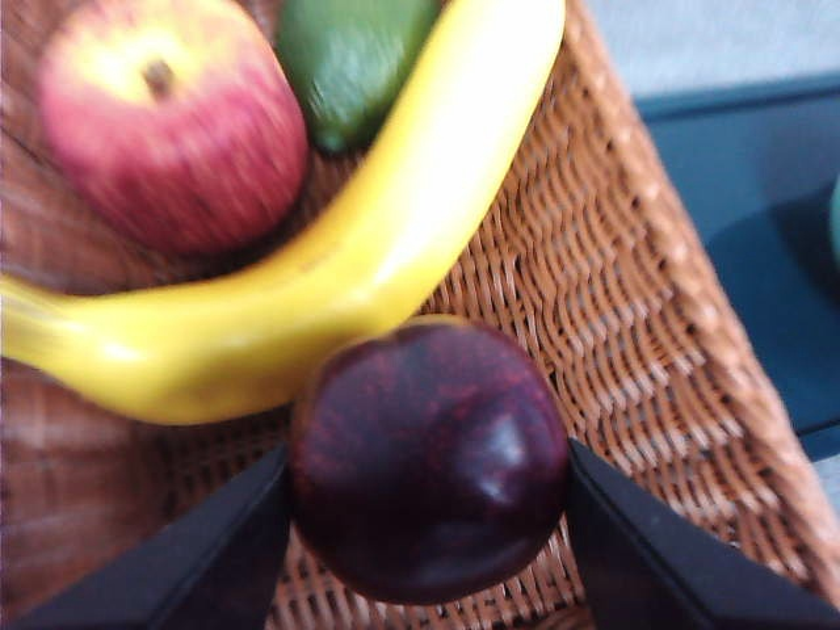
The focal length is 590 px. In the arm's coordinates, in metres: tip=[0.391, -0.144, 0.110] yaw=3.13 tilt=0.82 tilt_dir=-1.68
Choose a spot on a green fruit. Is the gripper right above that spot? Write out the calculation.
Green fruit: pixel (345, 51)
Going straight down, the gripper lands at: (434, 458)
Offset right in the picture ~ -0.027 m
Offset up in the picture ~ 0.132 m
Picture right, in the arm's axes = (cos(yaw), sin(yaw)) = (cos(3.13), sin(3.13)) = (-1.000, 0.012)
Picture up, in the arm's axes = (-sin(yaw), cos(yaw)) = (-0.012, -1.000)
Move = offset right * picture right + offset up * picture up = -0.027 * (-1.000, 0.012) + 0.132 * (-0.012, -1.000) = (0.025, -0.132) m
New position = tip + move = (0.391, -0.144) + (0.025, -0.132) = (0.416, -0.276) m
Distance to move = sqrt(0.025**2 + (-0.132)**2) = 0.134 m
Lined up (within 0.02 m)? 0.134 >= 0.02, so no
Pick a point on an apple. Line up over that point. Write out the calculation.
Apple: pixel (173, 118)
Going straight down, the gripper lands at: (434, 458)
Offset right in the picture ~ -0.066 m
Offset up in the picture ~ 0.084 m
Picture right, in the arm's axes = (cos(yaw), sin(yaw)) = (cos(3.13), sin(3.13)) = (-1.000, 0.012)
Picture up, in the arm's axes = (-sin(yaw), cos(yaw)) = (-0.012, -1.000)
Move = offset right * picture right + offset up * picture up = -0.066 * (-1.000, 0.012) + 0.084 * (-0.012, -1.000) = (0.065, -0.085) m
New position = tip + move = (0.391, -0.144) + (0.065, -0.085) = (0.456, -0.229) m
Distance to move = sqrt(0.065**2 + (-0.085)**2) = 0.107 m
Already lined up (within 0.02 m)? 0.107 >= 0.02, so no
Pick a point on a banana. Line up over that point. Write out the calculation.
Banana: pixel (219, 348)
Going straight down, the gripper lands at: (434, 458)
Offset right in the picture ~ -0.053 m
Offset up in the picture ~ 0.032 m
Picture right, in the arm's axes = (cos(yaw), sin(yaw)) = (cos(3.13), sin(3.13)) = (-1.000, 0.012)
Picture up, in the arm's axes = (-sin(yaw), cos(yaw)) = (-0.012, -1.000)
Move = offset right * picture right + offset up * picture up = -0.053 * (-1.000, 0.012) + 0.032 * (-0.012, -1.000) = (0.053, -0.033) m
New position = tip + move = (0.391, -0.144) + (0.053, -0.033) = (0.444, -0.177) m
Distance to move = sqrt(0.053**2 + (-0.033)**2) = 0.062 m
Already lined up (within 0.02 m)? 0.062 >= 0.02, so no
